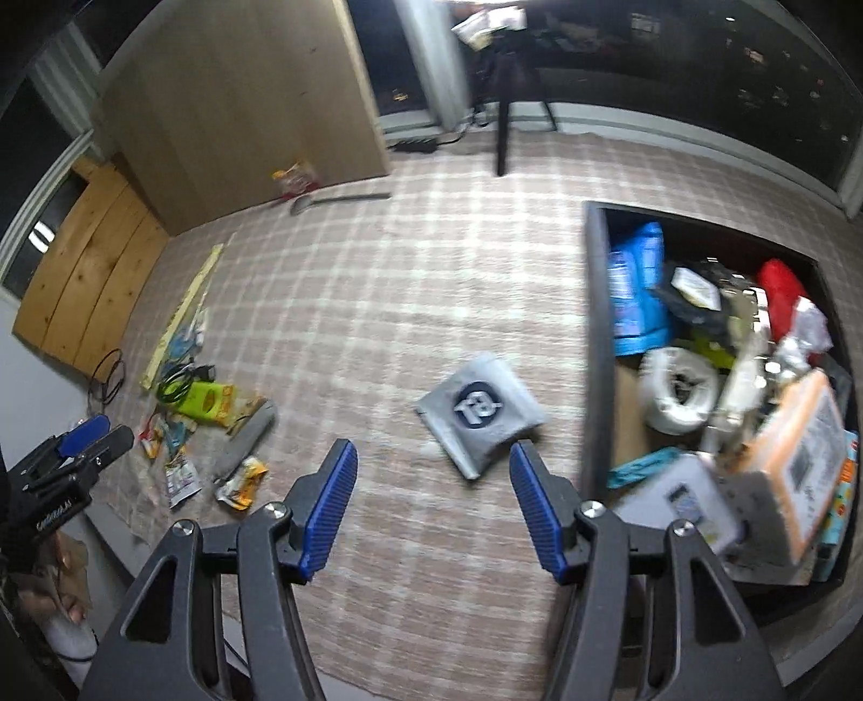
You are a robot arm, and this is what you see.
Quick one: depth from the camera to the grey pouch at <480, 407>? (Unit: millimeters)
About 231 mm.
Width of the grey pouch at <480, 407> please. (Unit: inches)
Probably around 2.8 in.
